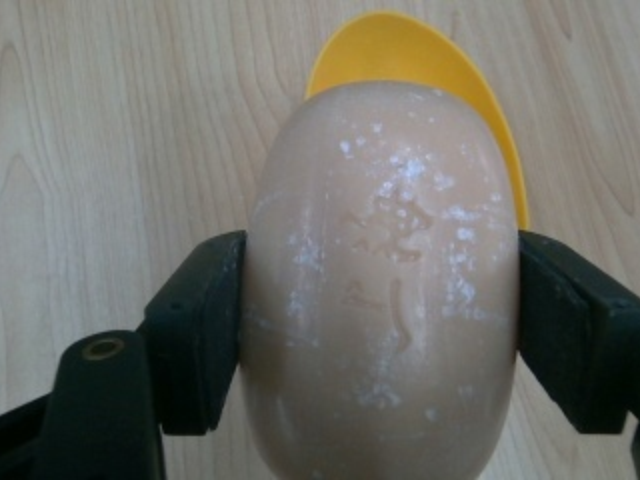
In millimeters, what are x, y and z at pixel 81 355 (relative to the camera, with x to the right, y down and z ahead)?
(-35, 17, 65)

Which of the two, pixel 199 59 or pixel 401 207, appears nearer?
pixel 401 207

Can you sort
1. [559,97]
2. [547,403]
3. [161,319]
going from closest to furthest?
[161,319]
[547,403]
[559,97]

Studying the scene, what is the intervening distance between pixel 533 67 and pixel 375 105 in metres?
0.187

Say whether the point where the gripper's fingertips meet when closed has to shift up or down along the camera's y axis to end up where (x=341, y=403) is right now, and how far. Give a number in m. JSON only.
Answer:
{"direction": "down", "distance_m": 0.019}

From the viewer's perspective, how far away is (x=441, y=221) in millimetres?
69

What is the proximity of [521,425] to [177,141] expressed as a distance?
0.205 metres

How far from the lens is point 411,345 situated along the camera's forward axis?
0.066 metres

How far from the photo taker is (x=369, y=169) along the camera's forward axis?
0.072 m

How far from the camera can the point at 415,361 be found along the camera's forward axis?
0.066 metres

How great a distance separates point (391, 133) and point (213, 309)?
0.138ft

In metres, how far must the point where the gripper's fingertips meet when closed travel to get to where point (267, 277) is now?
0.044

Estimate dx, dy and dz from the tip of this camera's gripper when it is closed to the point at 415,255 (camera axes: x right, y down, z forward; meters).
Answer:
(0.001, -0.004, -0.044)

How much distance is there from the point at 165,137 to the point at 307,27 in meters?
0.092

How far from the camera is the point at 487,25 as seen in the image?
22.5 centimetres

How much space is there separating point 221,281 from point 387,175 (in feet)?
0.111

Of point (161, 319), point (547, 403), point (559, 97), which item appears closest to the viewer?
point (161, 319)

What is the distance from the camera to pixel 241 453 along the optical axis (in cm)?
18.5

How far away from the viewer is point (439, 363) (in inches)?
2.60

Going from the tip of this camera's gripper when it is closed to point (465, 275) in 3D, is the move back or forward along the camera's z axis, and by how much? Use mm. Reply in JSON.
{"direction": "back", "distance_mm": 43}

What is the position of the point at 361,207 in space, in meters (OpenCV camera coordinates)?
(0.007, -0.005, 0.070)

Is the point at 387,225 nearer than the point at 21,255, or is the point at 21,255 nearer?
the point at 387,225

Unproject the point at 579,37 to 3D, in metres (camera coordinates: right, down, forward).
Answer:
(0.138, -0.109, 0.224)

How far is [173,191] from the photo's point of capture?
0.679 feet

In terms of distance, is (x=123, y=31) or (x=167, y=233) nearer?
(x=167, y=233)

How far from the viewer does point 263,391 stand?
74 millimetres

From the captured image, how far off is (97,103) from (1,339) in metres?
0.116
